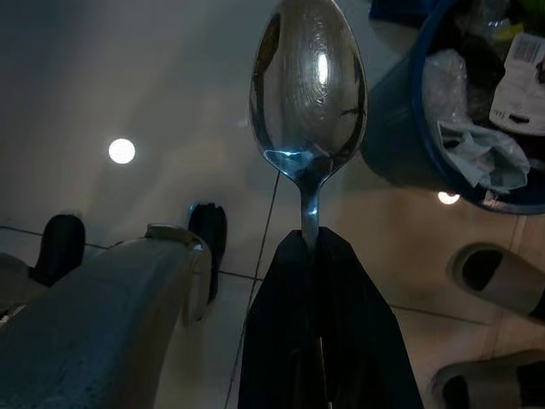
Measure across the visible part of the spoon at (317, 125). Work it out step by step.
Actual span ≈ 4.0 cm
Endpoints: (251, 125), (365, 125)
Span in the image = 365 − 251 = 114 px
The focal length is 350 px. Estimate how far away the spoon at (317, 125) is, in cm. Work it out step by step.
Distance from the camera = focal length × actual span ÷ span in the image = 350 × 4.0 ÷ 114 = 12.3 cm
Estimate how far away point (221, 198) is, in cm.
61.9
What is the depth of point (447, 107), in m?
0.359
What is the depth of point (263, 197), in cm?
62.5
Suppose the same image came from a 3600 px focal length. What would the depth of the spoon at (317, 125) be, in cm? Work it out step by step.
Distance from the camera = focal length × actual span ÷ span in the image = 3600 × 4.0 ÷ 114 = 126.3 cm
